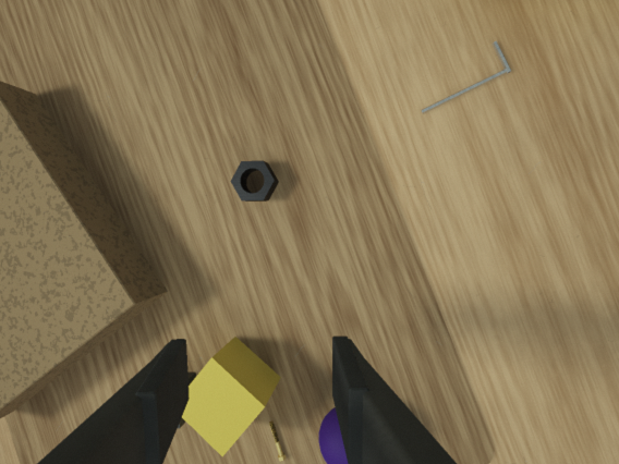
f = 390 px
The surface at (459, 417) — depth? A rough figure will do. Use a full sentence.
The camera's distance to the surface at (459, 417) comes out to 0.25 m.

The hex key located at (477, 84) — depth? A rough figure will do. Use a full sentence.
The camera's distance to the hex key located at (477, 84) comes out to 0.24 m.

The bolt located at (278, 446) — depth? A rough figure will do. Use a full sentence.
The camera's distance to the bolt located at (278, 446) comes out to 0.26 m.

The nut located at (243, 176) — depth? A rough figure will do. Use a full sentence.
The camera's distance to the nut located at (243, 176) comes out to 0.25 m.

